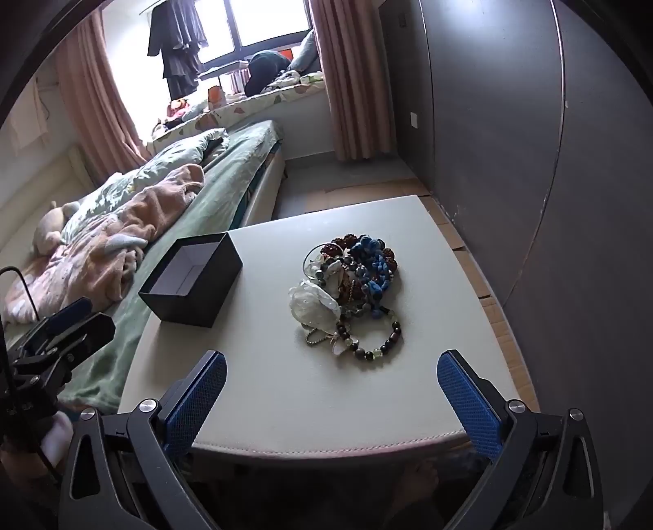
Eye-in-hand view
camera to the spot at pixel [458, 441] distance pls 151 millimetres
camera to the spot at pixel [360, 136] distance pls 1464 millimetres
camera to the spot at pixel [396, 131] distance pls 1536 millimetres
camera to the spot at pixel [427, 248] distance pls 302 millimetres
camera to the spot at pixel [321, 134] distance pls 1582 millimetres
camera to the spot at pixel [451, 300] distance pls 242 millimetres
